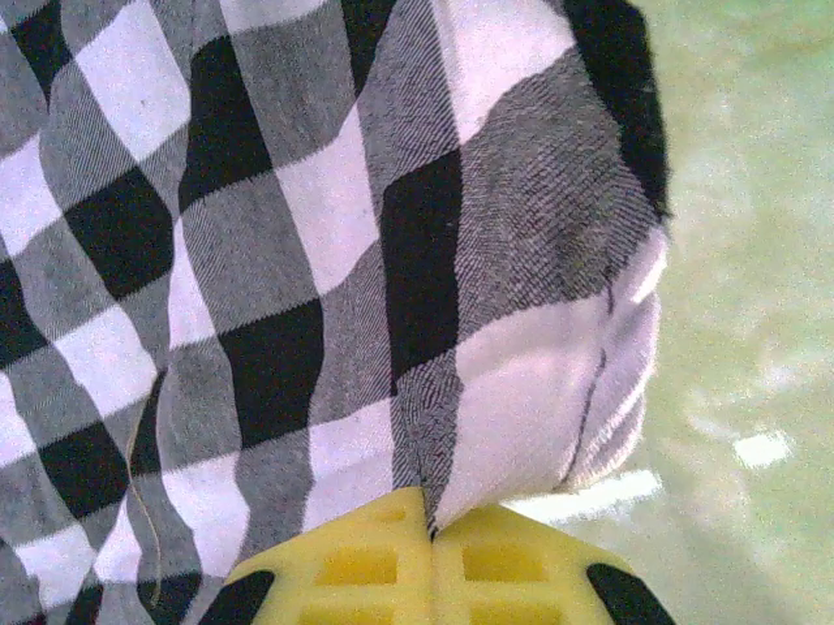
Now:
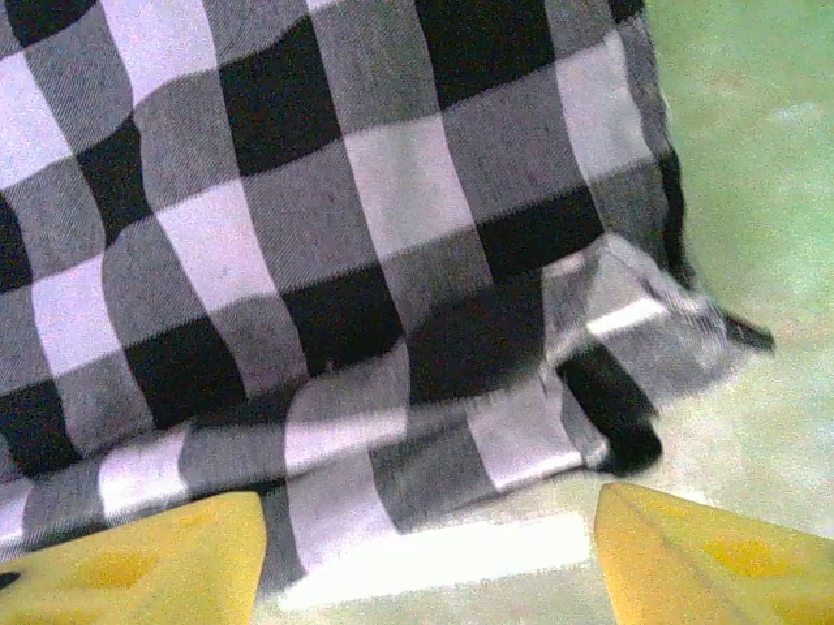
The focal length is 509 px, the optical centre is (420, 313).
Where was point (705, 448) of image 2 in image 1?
[705, 197]
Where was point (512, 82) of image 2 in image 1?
out of view
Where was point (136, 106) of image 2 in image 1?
out of view
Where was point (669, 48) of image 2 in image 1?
out of view
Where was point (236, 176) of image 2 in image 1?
out of view
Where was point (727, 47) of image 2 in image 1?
out of view
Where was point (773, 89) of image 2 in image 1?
out of view
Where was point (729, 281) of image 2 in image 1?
out of view
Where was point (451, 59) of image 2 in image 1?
out of view
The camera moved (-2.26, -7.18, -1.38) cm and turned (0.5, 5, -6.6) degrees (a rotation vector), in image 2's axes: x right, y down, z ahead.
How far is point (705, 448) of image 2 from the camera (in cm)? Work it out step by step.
Match in image 1: (705, 197)
Lens distortion: small
Corrected for the turn = (705, 197) rotated by (-0.5, -5, 6.6) degrees = (659, 236)
Parallax in y = 236 - 448 = -212 px
Pixels from centre = 236 - 313 = -77 px
Depth = (focal length * move down - pixels from centre * move ahead) / parallax = (509 * (-7.18) - (-77) * (-1.38)) / (-212) = (-3654.62 - 106.26) / (-212) = -3760.88 / (-212) = 17.7 cm
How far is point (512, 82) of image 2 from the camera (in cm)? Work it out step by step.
Match in image 1: out of view, so can't triangulate
Estimated depth ≈ 16.0 cm
